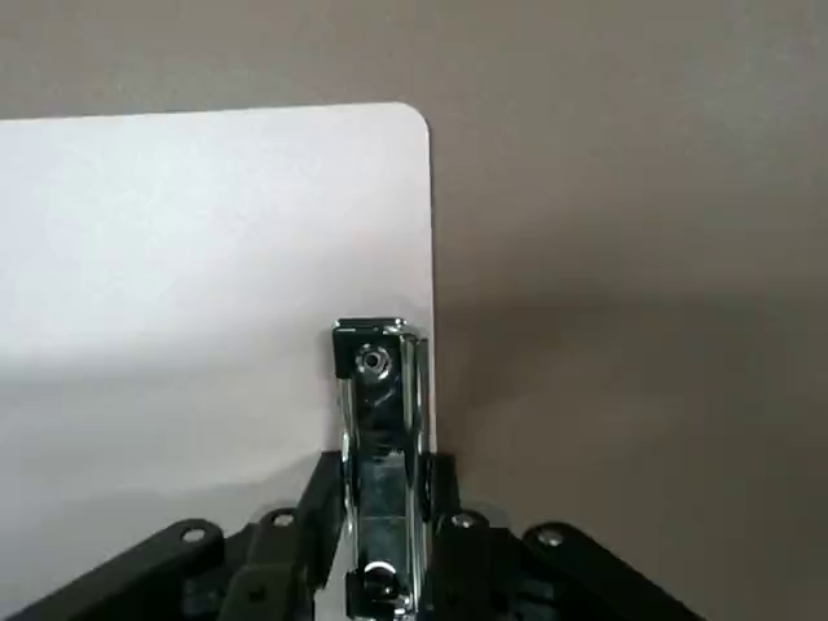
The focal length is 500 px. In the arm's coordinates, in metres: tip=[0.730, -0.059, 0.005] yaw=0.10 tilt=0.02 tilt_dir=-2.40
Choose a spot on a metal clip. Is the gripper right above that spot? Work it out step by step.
Metal clip: pixel (378, 440)
Going straight down, the gripper lands at: (389, 480)
Offset right in the image ≈ -0.001 m
Offset up in the image ≈ 0.018 m
Image right, in the arm's axes = (cos(yaw), sin(yaw)) = (cos(0.10), sin(0.10)) = (0.995, 0.100)
Image up, in the arm's axes = (-sin(yaw), cos(yaw)) = (-0.100, 0.995)
Move = offset right × image right + offset up × image up = -0.001 × (0.995, 0.100) + 0.018 × (-0.100, 0.995) = (-0.003, 0.018) m
New position = tip + move = (0.730, -0.059) + (-0.003, 0.018) = (0.727, -0.041) m
Distance to move = √((-0.003)² + 0.018²) = 0.018 m
Lined up (within 0.02 m)? 0.018 < 0.02, so yes
